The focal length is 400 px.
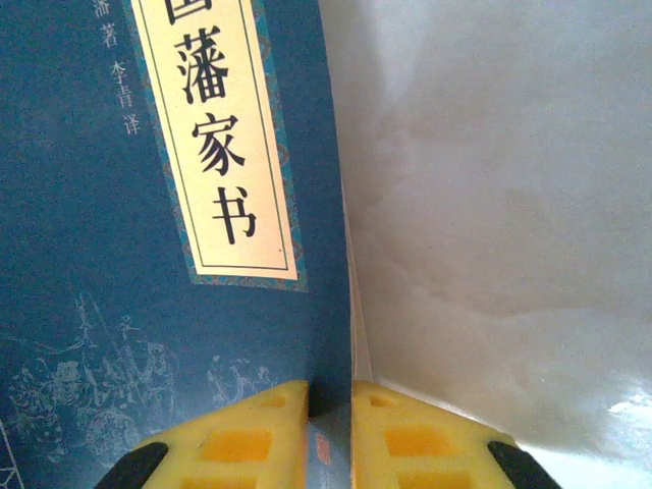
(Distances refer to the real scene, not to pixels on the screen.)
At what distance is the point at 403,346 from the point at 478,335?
0.72 inches

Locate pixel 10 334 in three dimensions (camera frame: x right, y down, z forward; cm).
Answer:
(-10.2, 2.8, 12.8)

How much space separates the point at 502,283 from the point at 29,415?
0.516ft

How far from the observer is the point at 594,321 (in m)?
0.067

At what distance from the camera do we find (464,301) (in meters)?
0.080

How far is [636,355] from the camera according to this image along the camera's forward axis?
2.58 inches

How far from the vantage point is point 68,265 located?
4.36 inches

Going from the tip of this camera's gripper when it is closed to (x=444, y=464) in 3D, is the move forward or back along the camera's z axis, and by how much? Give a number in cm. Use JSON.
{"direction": "back", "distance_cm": 3.5}

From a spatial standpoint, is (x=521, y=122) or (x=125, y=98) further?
(x=125, y=98)

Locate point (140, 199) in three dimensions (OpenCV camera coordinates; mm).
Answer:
(-44, -12, 95)

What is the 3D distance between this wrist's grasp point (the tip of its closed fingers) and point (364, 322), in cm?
2.0

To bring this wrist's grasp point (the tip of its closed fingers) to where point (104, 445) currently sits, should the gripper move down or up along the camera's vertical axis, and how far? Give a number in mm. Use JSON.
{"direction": "down", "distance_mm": 29}

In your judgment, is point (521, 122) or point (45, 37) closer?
point (521, 122)

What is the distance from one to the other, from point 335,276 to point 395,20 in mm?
47

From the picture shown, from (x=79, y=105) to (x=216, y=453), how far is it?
8.4 centimetres

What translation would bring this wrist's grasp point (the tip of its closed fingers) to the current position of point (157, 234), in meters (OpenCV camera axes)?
(-0.041, -0.039, 0.003)

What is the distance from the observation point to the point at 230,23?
2.85 inches

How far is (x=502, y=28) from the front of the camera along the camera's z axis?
60mm

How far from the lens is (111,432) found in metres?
0.125

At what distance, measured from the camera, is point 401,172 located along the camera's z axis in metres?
0.078

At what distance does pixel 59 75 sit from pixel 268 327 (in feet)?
0.254

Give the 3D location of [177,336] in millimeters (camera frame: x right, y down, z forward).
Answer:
(-38, 23, 102)

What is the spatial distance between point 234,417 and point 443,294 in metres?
0.047

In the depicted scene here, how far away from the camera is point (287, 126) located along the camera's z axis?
0.241 ft
